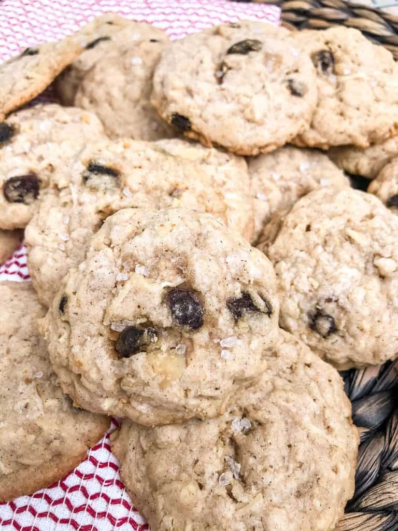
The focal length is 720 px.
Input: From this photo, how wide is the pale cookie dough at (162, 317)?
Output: around 66 mm
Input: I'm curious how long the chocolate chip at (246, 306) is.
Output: around 13 mm
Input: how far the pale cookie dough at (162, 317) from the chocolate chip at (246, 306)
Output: around 25 mm
